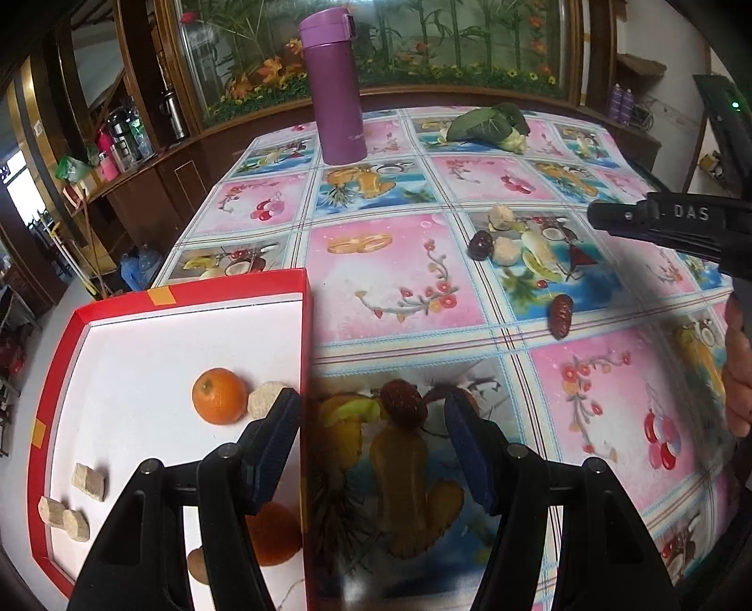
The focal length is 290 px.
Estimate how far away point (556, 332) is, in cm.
16.0
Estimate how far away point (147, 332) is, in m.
0.187
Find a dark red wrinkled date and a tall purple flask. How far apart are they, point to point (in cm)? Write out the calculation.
Dark red wrinkled date: at (403, 402), depth ≈ 14.3 cm
Tall purple flask: at (335, 84), depth ≈ 26.5 cm
Difference across the image ≈ 33.2 cm
Depth difference = 26.5 − 14.3 = 12.2 cm
Distance = √(difference across the image² + depth difference²) = √(33.2² + 12.2²) = 35.4 cm
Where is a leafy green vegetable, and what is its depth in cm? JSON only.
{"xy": [489, 123], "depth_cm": 34.0}
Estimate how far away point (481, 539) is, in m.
0.101
